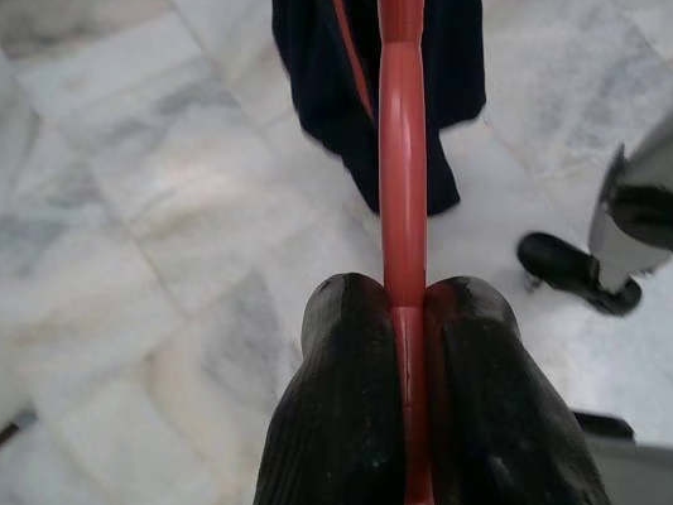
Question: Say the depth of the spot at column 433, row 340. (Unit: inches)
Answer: 3.1 inches

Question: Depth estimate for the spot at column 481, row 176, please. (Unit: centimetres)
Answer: 83.8 centimetres

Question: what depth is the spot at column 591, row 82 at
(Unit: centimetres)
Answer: 86.3 centimetres

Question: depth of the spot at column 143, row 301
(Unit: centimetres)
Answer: 84.6 centimetres

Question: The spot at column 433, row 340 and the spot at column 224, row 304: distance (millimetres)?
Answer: 770 millimetres

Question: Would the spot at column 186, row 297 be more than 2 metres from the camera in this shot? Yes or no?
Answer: no

